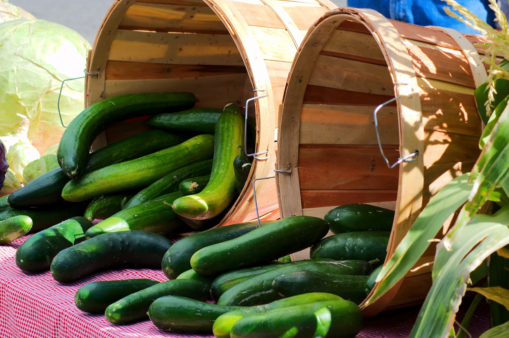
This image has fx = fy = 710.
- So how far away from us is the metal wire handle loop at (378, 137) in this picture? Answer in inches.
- Looks like 36.8in.
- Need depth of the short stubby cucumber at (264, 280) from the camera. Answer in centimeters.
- 104.8cm or so.
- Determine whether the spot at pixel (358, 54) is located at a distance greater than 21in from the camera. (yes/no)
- yes
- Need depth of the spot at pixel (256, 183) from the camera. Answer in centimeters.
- Around 141.0cm.
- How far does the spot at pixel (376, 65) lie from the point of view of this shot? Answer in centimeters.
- 125.1cm from the camera.
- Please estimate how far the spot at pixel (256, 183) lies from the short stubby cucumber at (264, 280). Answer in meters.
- The distance is about 0.388m.
